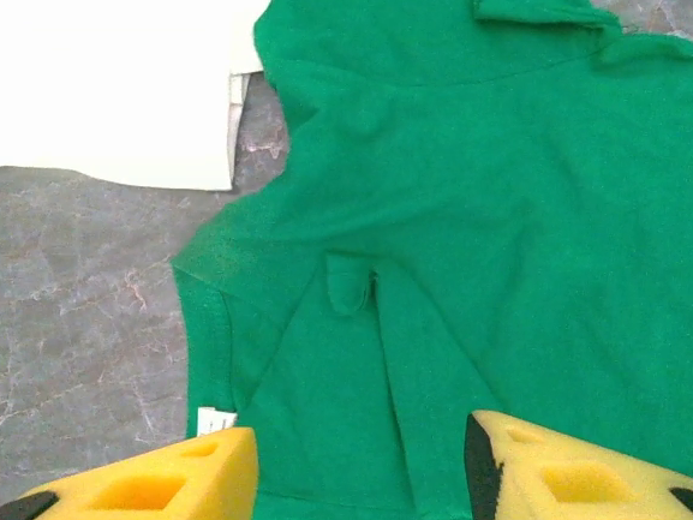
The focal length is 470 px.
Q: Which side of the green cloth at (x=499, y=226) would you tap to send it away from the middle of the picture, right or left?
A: left
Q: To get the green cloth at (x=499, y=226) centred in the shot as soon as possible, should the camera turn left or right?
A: right
